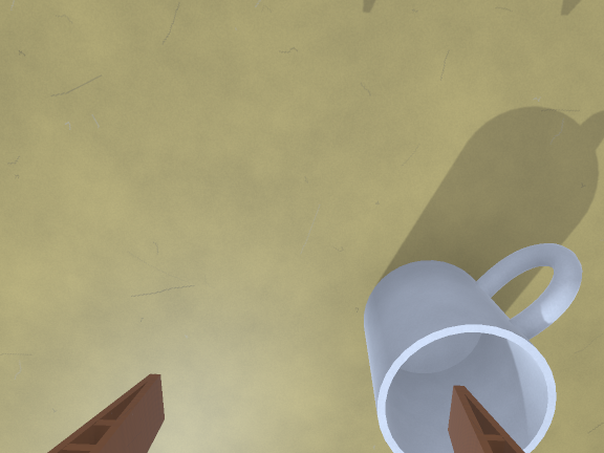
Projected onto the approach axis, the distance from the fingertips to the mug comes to 4.6 in.
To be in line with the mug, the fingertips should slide 2.9 in to the right.
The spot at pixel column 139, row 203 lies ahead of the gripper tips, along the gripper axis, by 4.7 in.
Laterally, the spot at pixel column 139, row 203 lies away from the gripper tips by 3.6 in to the left.
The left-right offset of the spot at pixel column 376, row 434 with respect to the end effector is 1.1 in to the right.
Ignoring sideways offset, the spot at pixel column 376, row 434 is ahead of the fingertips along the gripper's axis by 4.7 in.
